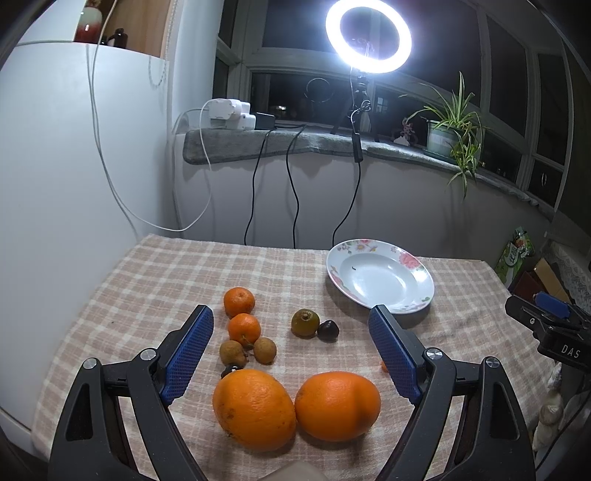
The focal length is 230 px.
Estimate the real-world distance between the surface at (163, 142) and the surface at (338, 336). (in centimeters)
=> Around 54.9 cm.
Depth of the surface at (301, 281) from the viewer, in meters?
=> I'd estimate 0.346 m.
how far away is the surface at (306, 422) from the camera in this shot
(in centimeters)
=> Maybe 13.6 cm.
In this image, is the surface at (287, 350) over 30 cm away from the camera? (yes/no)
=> no
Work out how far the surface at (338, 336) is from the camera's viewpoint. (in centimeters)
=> 26.1 cm, roughly.
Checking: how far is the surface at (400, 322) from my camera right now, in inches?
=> Looks like 11.0 in.
